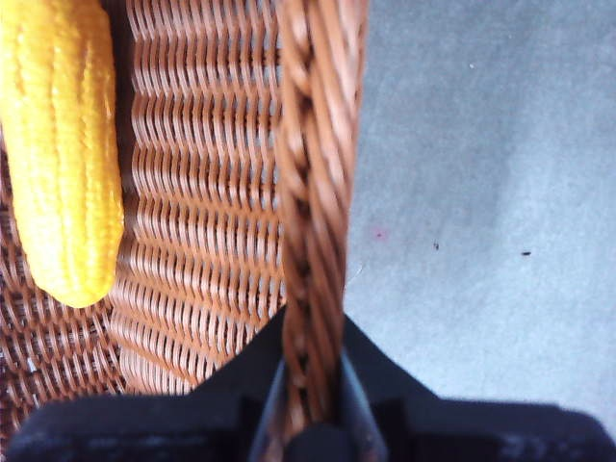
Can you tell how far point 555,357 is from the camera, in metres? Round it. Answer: 0.28 metres
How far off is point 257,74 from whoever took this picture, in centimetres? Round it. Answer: 17 centimetres
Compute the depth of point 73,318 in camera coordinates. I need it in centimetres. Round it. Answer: 24 centimetres
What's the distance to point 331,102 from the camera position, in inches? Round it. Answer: 3 inches
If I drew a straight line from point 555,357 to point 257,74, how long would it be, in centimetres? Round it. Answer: 25 centimetres
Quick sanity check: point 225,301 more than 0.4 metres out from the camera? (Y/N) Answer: N
